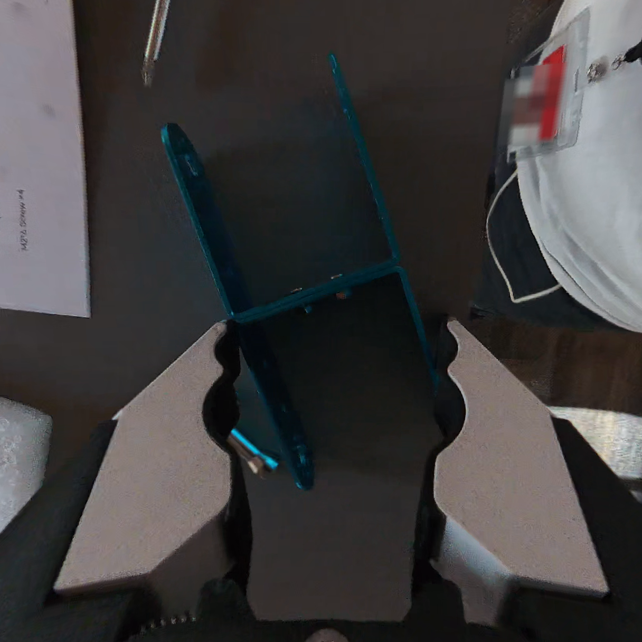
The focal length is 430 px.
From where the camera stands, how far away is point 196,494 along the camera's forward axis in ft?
0.239

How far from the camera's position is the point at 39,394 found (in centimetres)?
17.3

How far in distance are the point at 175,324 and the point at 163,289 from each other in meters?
0.014

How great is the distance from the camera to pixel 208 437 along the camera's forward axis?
85 millimetres

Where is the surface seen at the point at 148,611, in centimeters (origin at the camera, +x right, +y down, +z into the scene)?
(-2.5, 4.3, 6.0)

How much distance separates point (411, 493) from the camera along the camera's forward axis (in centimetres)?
16.0

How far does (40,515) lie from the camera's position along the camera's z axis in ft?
0.232

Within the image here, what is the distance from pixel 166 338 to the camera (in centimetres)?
16.5

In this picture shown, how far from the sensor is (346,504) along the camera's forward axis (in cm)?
16.4

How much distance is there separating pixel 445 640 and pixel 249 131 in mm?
153

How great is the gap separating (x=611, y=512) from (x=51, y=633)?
0.280 feet

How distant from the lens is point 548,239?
33.6cm

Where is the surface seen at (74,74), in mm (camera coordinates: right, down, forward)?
(-83, -82, 157)

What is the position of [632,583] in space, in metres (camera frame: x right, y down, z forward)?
(0.044, 0.038, 0.055)

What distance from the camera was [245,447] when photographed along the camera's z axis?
16.0 centimetres
